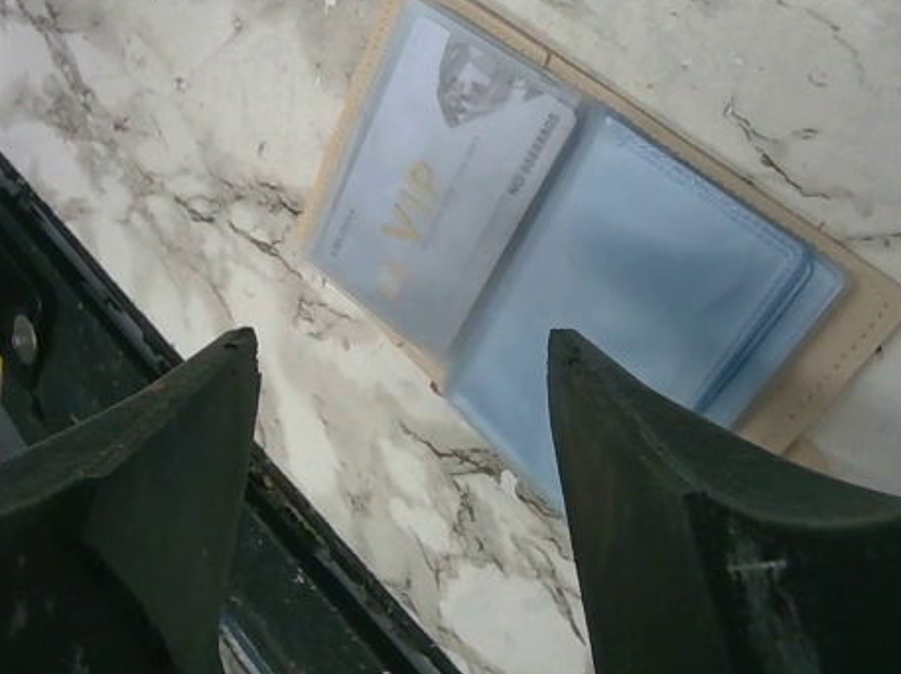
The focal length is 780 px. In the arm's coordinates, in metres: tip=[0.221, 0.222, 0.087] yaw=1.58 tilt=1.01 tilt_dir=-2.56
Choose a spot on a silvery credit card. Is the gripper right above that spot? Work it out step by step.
Silvery credit card: at (460, 138)
Where the gripper would land: (576, 303)
Gap right in the picture ≈ -0.034 m
Gap up in the picture ≈ 0.043 m
Picture right, in the arm's axes = (cos(yaw), sin(yaw)) = (cos(1.58), sin(1.58)) = (-0.009, 1.000)
Picture up, in the arm's axes = (-sin(yaw), cos(yaw)) = (-1.000, -0.009)
Move = gap right × picture right + gap up × picture up = -0.034 × (-0.009, 1.000) + 0.043 × (-1.000, -0.009) = (-0.043, -0.034) m
Target = tip + move = (0.221, 0.222) + (-0.043, -0.034) = (0.178, 0.188) m
Length of the move = √((-0.043)² + (-0.034)²) = 0.055 m
Lined up (within 0.02 m)? 0.055 ≥ 0.02, so no
